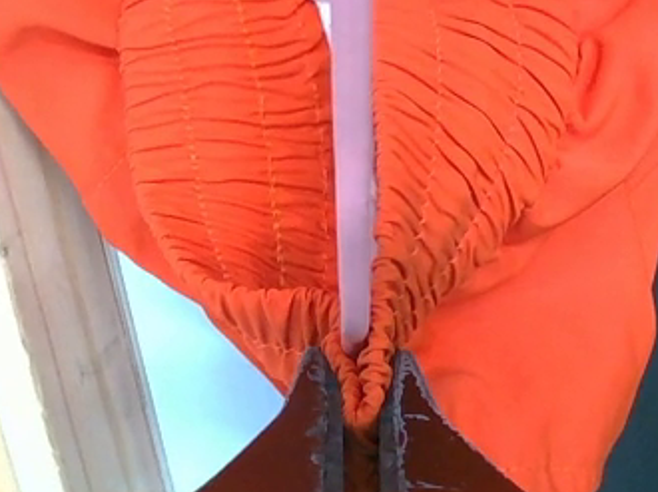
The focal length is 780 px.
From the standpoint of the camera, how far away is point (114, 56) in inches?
7.92

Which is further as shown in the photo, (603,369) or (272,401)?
(272,401)

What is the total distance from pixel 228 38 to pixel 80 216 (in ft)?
0.28

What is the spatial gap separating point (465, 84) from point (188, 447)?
6.74 inches

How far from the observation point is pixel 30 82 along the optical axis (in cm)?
20.3

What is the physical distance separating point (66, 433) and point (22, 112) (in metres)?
0.09

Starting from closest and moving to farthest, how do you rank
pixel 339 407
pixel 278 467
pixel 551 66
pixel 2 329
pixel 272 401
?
pixel 278 467 → pixel 339 407 → pixel 551 66 → pixel 2 329 → pixel 272 401

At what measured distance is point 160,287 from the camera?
265mm

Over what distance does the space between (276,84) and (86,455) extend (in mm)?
128

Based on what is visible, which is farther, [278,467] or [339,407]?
[339,407]

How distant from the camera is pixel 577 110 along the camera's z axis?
17.4 cm

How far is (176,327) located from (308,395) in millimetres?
159

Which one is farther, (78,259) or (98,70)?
(78,259)

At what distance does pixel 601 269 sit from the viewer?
192 mm

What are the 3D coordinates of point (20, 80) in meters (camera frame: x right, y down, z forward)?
(-0.078, -0.042, 0.203)

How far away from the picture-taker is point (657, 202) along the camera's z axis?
19.4 centimetres

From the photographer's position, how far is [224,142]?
18.9 cm

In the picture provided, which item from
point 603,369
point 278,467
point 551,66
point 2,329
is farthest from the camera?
point 2,329

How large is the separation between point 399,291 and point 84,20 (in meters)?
0.11

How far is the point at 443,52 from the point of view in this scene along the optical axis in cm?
16.9

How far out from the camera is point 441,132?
0.545ft

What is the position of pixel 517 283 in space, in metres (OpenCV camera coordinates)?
(0.047, 0.009, 0.191)

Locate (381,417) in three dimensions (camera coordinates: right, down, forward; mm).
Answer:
(7, 24, 107)
